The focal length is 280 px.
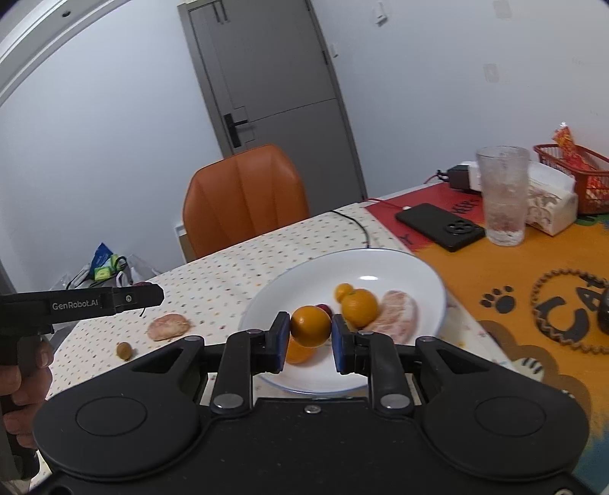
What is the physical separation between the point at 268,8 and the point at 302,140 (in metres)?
1.032

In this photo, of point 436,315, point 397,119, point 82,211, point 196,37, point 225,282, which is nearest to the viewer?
point 436,315

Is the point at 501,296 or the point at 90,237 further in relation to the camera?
the point at 90,237

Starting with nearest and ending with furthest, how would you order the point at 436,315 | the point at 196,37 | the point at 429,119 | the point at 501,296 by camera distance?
1. the point at 436,315
2. the point at 501,296
3. the point at 429,119
4. the point at 196,37

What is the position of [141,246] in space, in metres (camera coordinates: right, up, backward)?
(-1.294, 0.031, -1.866)

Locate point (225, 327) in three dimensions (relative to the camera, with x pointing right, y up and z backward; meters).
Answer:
(-0.115, -0.100, -0.353)

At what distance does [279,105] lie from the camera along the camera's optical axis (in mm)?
1710

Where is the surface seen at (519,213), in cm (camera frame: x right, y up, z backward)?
(26.9, 4.9, -29.7)

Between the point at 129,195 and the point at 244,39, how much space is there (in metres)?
1.347

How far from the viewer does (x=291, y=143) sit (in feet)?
6.012

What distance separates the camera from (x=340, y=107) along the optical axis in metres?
1.792

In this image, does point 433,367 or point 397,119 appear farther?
point 397,119

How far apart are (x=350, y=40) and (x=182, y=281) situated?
59.04 inches

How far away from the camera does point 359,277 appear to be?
1.115 ft

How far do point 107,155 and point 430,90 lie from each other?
2.027m

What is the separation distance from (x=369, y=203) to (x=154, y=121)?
1.717 metres

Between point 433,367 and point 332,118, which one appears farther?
point 332,118

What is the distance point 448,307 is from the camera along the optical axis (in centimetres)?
26.5

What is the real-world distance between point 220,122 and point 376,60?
1073mm

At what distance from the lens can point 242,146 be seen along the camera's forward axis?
1769 mm

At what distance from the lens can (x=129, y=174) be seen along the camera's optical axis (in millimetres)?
1654

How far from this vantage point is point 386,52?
0.997 meters

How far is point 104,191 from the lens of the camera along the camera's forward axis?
1.642 m
